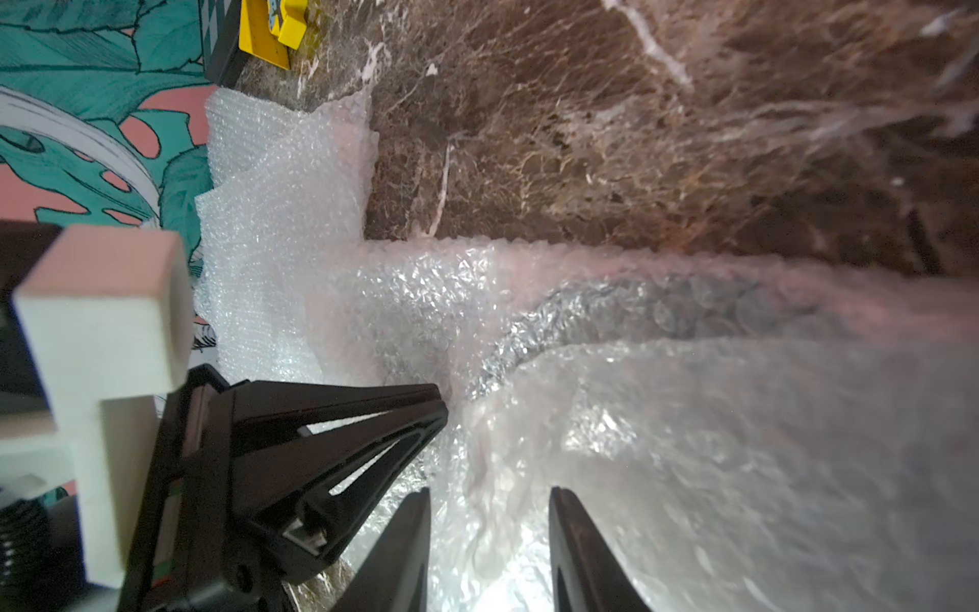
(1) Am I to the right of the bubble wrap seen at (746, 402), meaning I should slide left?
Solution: No.
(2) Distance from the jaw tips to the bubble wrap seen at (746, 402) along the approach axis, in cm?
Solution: 1 cm.
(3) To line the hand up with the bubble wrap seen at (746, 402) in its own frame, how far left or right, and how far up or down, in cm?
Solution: Right: 7 cm, up: 3 cm.
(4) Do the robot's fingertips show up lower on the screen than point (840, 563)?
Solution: No.
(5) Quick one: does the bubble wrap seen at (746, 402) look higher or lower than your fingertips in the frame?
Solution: Higher.
